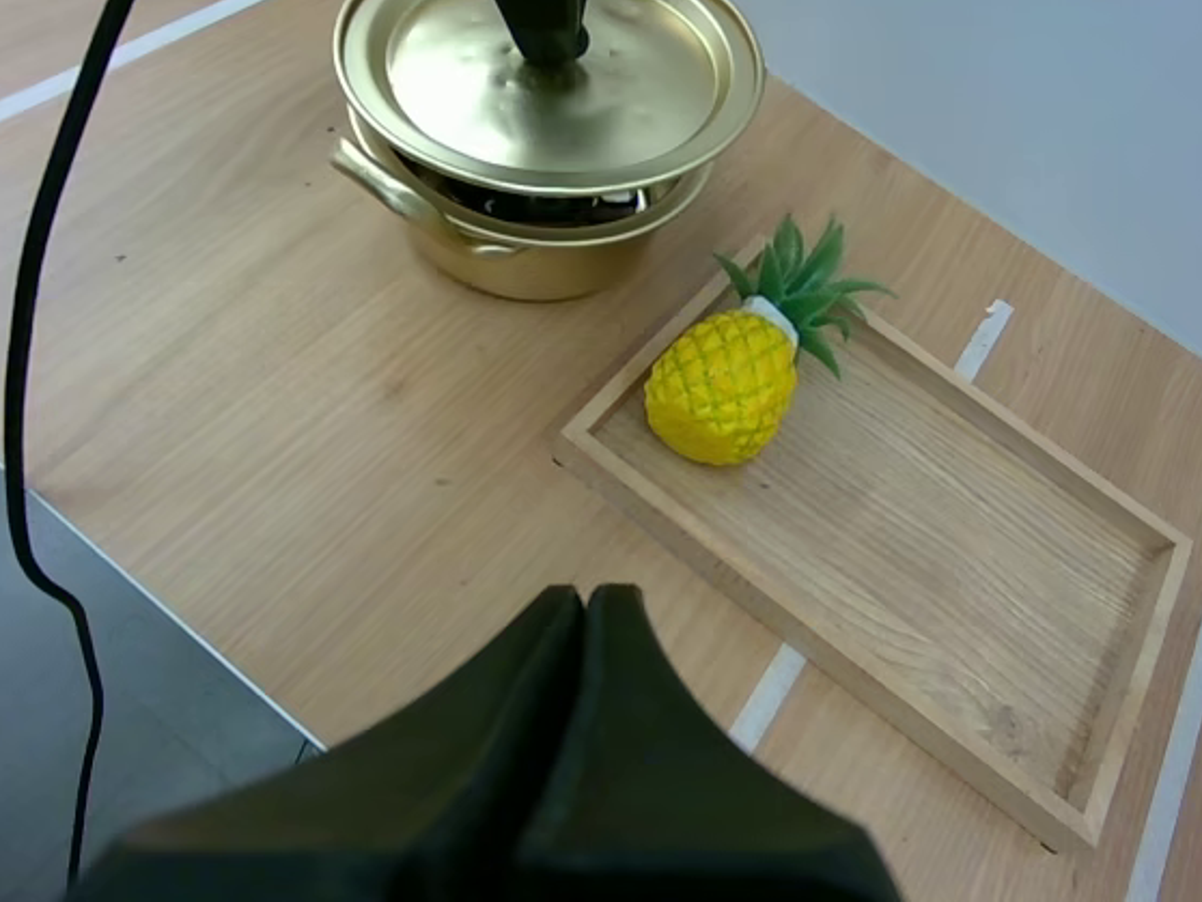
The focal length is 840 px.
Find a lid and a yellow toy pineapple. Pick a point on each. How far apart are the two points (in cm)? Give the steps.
Lid: pixel (662, 93), depth ≈ 35.6 cm
Yellow toy pineapple: pixel (718, 390), depth ≈ 33.1 cm
Difference across the image ≈ 12.9 cm
Depth difference = 35.6 − 33.1 = 2.5 cm
Total distance = √(difference across the image² + depth difference²) = √(12.9² + 2.5²) = 13.1 cm
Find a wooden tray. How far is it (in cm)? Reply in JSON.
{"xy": [940, 556], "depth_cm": 37.9}
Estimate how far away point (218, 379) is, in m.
0.352
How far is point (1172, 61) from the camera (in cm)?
40.9
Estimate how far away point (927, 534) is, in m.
0.383
